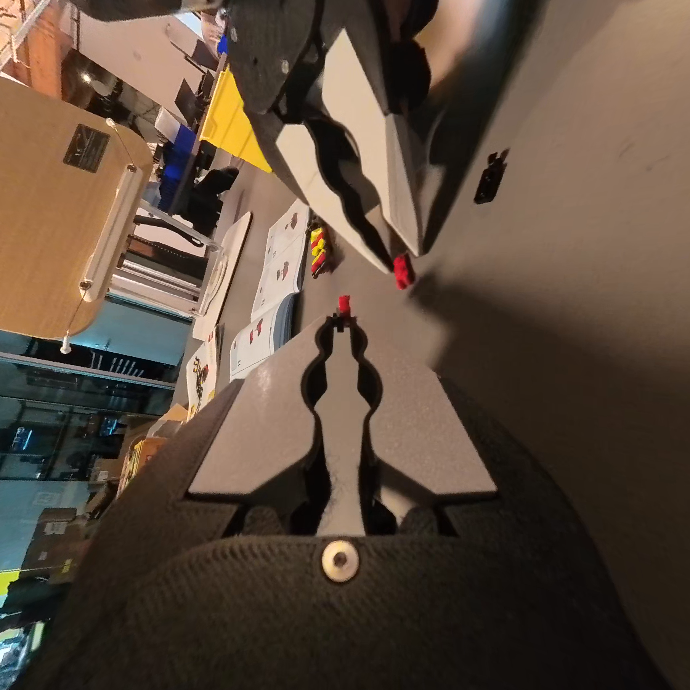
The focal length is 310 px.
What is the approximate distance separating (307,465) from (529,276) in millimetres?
110

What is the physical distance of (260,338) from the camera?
0.885 feet

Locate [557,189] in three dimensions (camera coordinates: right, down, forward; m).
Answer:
(0.084, -0.061, 0.123)

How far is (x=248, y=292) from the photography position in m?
0.405

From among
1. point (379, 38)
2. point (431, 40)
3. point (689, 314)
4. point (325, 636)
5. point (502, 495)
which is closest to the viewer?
point (325, 636)

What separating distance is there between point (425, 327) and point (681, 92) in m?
0.112

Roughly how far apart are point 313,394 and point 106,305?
4.579 m

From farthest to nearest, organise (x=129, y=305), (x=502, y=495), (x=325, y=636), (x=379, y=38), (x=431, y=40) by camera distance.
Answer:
(x=129, y=305)
(x=431, y=40)
(x=379, y=38)
(x=502, y=495)
(x=325, y=636)

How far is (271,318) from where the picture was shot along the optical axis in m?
0.262

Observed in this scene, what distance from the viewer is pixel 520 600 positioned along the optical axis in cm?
4.5

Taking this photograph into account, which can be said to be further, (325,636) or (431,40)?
(431,40)

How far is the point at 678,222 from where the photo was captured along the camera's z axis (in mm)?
92

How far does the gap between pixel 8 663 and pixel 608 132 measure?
609.0 cm

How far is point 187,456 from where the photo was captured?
70 mm

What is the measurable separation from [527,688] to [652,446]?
76 millimetres

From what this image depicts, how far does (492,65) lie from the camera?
0.565 ft

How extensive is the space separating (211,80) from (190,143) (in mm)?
733

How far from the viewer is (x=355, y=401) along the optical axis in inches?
7.03

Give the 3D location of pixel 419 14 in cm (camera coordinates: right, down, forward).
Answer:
(4.3, -19.2, 18.4)

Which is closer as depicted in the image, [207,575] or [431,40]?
[207,575]

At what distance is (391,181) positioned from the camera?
15.2 cm

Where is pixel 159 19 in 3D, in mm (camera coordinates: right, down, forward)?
(-2985, -5209, 5070)

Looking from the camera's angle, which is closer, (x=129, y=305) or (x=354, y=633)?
(x=354, y=633)
